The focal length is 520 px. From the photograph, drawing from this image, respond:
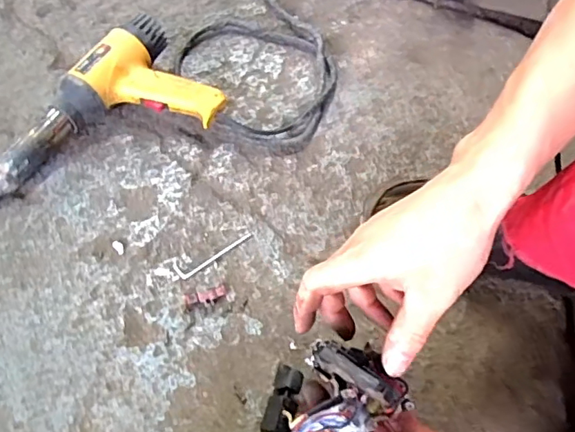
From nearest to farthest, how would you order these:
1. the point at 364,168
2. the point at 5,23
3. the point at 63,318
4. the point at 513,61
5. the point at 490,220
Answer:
the point at 490,220 < the point at 63,318 < the point at 364,168 < the point at 5,23 < the point at 513,61

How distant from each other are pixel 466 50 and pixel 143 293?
56.1 cm

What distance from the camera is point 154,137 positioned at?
0.601 metres

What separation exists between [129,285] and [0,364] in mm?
130

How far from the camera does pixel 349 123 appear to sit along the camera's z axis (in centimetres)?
64.7

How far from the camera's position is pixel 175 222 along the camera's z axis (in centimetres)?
54.3

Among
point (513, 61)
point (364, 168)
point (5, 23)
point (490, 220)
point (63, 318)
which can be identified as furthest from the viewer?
point (513, 61)

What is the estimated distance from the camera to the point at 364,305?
0.421 meters

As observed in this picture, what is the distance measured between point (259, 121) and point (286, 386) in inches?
12.62

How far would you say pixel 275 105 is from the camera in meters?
0.649

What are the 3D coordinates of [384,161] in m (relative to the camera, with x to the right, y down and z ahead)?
(0.113, -0.064, 0.619)

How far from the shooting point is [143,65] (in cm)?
59.5

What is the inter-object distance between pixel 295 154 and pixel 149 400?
313 mm

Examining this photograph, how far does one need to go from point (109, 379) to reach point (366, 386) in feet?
0.745

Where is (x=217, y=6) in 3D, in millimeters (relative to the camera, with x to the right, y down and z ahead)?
(-100, -299, 746)

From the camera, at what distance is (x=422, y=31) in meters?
0.762

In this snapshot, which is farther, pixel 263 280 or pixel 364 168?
pixel 364 168

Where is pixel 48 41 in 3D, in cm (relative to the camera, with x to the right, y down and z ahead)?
(-31.3, -22.8, 66.9)

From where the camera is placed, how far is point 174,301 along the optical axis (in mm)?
495

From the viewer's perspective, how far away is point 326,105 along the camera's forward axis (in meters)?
0.646

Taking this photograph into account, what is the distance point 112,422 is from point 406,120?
1.558ft

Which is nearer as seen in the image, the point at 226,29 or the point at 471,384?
the point at 471,384
